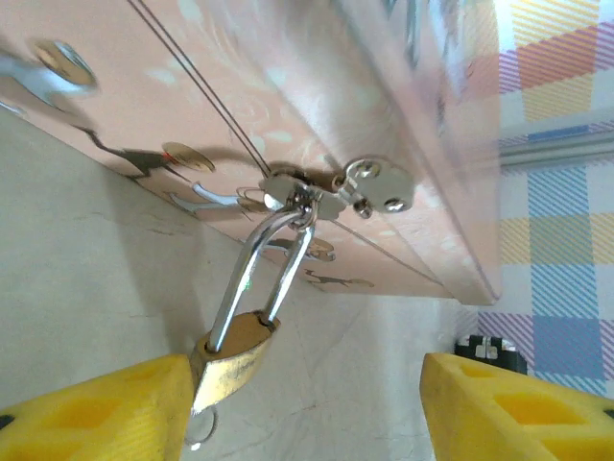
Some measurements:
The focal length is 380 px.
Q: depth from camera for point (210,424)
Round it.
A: About 0.14 m.
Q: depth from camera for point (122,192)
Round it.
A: About 0.11 m.
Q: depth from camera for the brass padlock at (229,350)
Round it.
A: About 0.11 m.
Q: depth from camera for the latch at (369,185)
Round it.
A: About 0.08 m.
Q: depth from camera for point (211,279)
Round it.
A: About 0.14 m.
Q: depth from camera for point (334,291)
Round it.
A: About 0.20 m.
